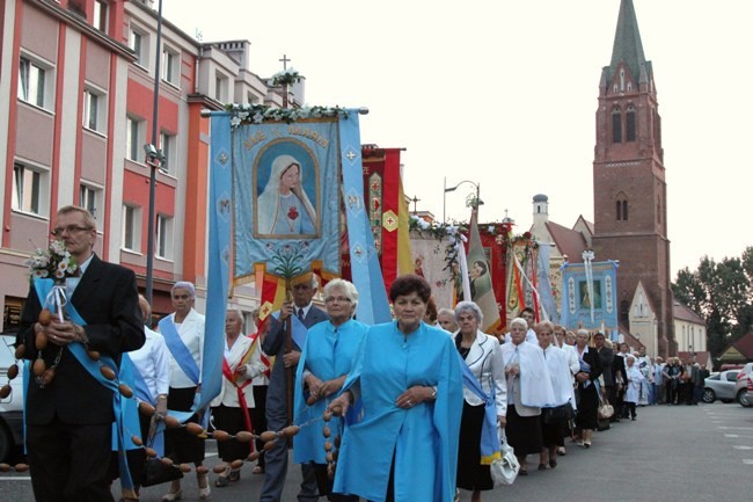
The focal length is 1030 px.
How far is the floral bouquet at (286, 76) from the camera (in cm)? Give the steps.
Edge pixels: (272, 83), (302, 76)
Actual span ≈ 32.2 cm
Span in pixels = √((302 - 272)² + (83 - 76)²) = 31 px
Distance from the camera = focal length × actual span / span in pixels = 1030 × 32.2 / 31 = 1069.9 cm
